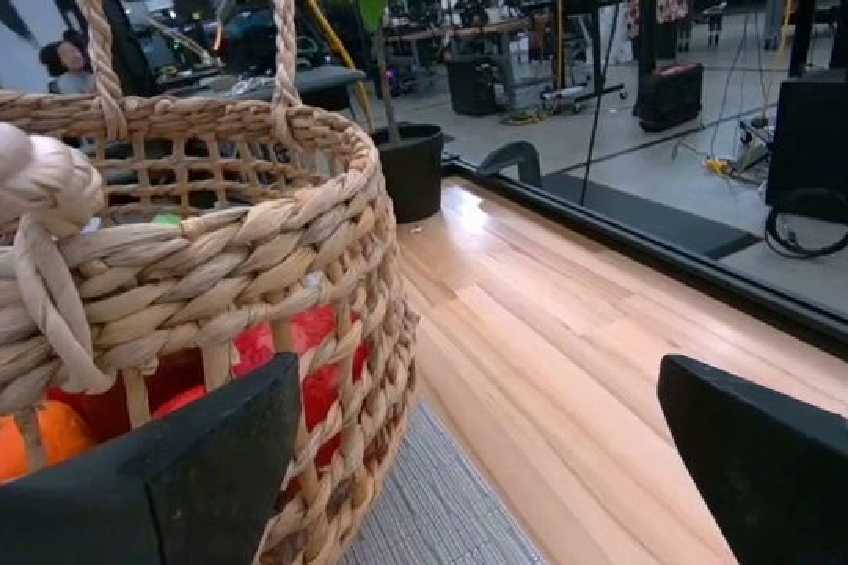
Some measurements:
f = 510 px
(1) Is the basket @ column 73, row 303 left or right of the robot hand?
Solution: The answer is left.
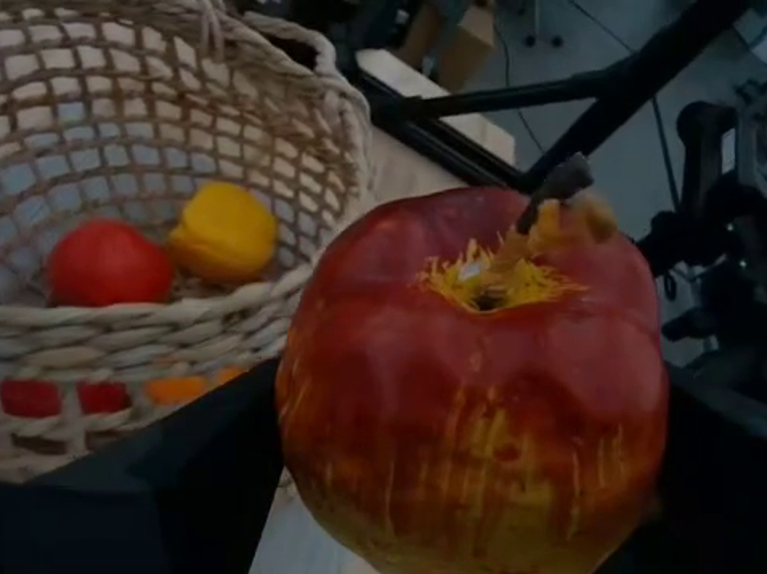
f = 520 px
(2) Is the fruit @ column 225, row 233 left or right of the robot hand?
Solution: The answer is left.
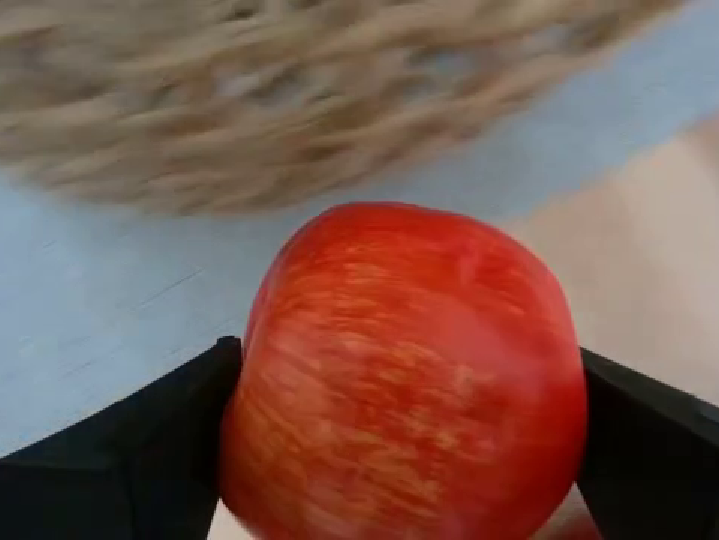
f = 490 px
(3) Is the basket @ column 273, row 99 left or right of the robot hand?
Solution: The answer is left.
